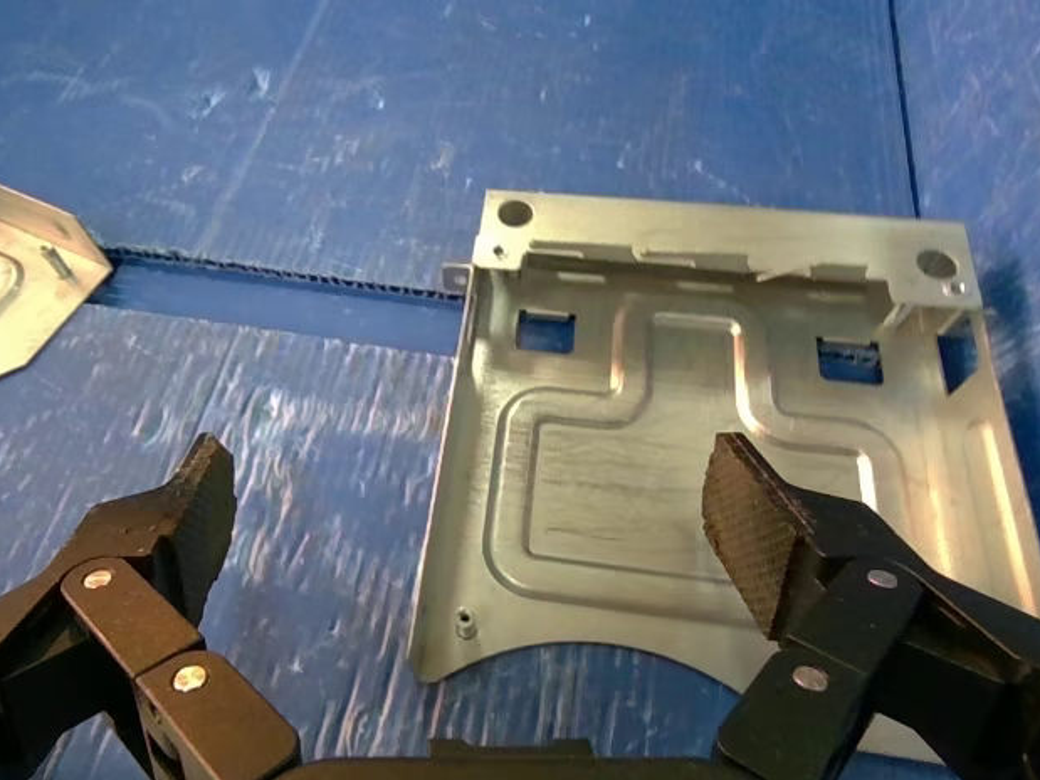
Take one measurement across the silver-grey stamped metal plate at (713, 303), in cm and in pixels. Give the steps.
Physical size ≈ 11.7 cm
Opposite edges: (444, 435), (1014, 451)
Apparent size = sqrt((1014 - 444)^2 + (451 - 435)^2) = 570 px
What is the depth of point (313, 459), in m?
0.17
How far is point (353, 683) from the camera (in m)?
0.15
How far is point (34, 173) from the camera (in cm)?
22.7
